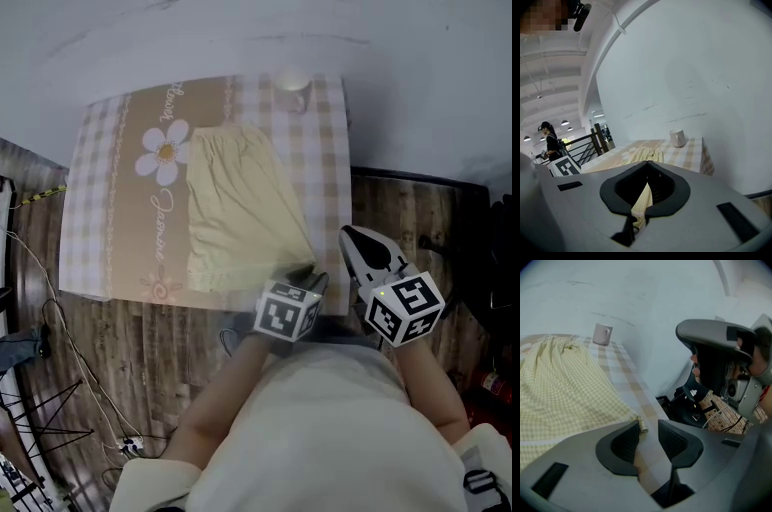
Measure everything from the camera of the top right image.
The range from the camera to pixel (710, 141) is 0.37 m.
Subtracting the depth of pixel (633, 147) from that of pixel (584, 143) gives 1.71 m.
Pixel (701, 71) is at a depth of 0.30 m.
